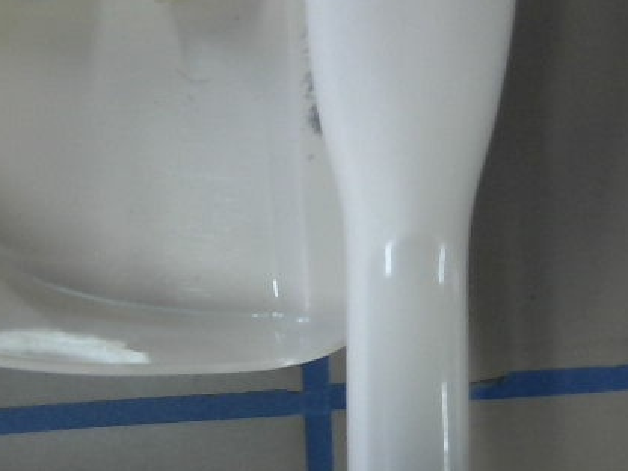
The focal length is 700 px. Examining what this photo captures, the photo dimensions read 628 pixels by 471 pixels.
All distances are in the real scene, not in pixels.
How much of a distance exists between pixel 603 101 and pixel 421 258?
0.143 metres

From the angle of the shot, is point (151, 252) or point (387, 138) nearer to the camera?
point (387, 138)

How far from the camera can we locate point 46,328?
0.770 feet

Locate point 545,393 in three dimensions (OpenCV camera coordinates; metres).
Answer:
(0.086, 0.058, 0.251)

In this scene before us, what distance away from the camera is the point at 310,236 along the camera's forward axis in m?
0.228

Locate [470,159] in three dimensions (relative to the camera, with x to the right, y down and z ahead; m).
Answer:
(0.031, -0.015, 0.136)

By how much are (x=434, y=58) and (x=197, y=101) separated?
0.120 m

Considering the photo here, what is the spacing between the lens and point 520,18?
23.8cm

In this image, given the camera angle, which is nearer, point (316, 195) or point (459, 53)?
point (459, 53)

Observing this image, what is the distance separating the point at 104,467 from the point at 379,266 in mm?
172

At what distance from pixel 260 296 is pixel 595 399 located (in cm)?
13.0

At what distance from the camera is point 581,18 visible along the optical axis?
23.7 centimetres

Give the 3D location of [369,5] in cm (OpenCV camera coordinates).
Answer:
(1.0, -4.2, 13.1)

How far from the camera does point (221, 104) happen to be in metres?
0.234

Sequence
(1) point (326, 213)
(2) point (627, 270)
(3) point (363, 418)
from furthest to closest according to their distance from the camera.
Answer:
(2) point (627, 270) → (1) point (326, 213) → (3) point (363, 418)

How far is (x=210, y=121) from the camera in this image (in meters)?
0.234

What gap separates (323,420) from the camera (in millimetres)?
253

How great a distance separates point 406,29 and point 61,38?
0.146 meters

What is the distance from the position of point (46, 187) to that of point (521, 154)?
0.530 ft

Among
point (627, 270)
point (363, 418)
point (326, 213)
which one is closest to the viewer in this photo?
point (363, 418)

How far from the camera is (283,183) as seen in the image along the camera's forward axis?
0.758 feet

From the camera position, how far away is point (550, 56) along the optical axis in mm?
239
